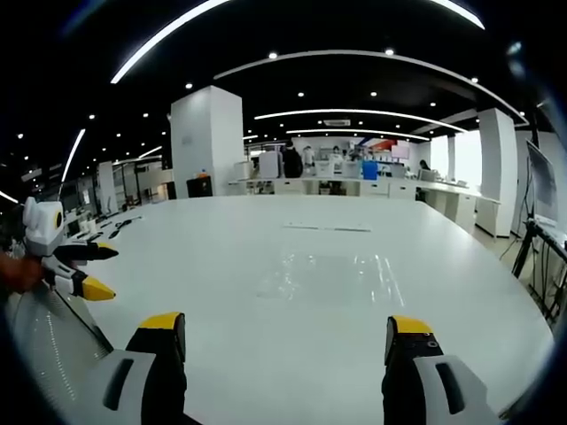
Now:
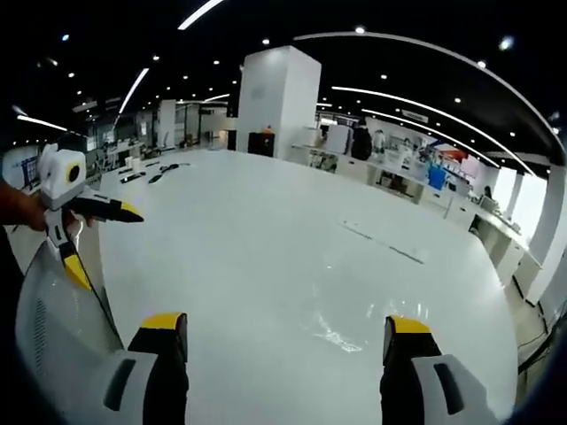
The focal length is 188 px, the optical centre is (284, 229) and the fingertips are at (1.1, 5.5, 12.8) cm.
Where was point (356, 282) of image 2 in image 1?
[315, 260]
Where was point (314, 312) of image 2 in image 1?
[286, 291]
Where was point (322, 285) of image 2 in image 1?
[286, 271]
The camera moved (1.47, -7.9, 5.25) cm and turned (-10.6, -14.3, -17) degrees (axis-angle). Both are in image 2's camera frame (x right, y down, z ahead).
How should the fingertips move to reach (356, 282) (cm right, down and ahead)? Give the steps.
In image 1: (315, 260)
Lens distortion: too large to triangulate
Depth ≈ 35.0 cm
Right of the camera ≈ 14.7 cm
Down from the camera ≈ 10.7 cm
From the fingertips = (right, down, depth) - fingertips = (14.7, 10.7, 35.0) - (1.1, 5.5, 12.8) = (13.6, 5.2, 22.2) cm
Would the fingertips close on that exact spot? no
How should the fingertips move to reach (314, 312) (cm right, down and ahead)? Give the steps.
In image 1: (286, 291)
Lens distortion: too large to triangulate
Depth ≈ 28.1 cm
Right of the camera ≈ 4.9 cm
Down from the camera ≈ 13.4 cm
From the fingertips = (right, down, depth) - fingertips = (4.9, 13.4, 28.1) - (1.1, 5.5, 12.8) = (3.8, 7.9, 15.3) cm
Would the fingertips close on that exact spot? no
